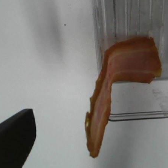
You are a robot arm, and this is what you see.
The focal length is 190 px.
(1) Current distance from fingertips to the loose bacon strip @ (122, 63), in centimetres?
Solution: ~7.1 centimeters.
